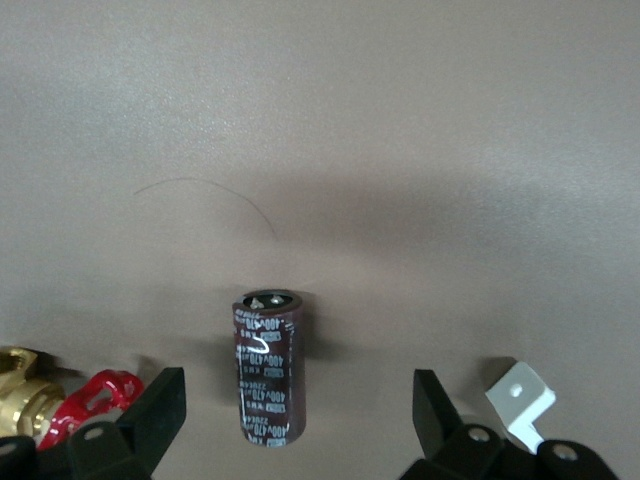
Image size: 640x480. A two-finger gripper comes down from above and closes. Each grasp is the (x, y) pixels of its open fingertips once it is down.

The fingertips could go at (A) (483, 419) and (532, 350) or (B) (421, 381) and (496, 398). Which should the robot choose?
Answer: A

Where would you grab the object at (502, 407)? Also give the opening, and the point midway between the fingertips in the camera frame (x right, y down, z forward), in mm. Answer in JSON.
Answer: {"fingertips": [[489, 439], [531, 331]], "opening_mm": 59, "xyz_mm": [90, 69, 185]}

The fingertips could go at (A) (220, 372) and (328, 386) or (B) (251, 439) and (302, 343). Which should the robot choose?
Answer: A

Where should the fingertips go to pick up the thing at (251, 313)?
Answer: [[218, 359], [329, 355]]

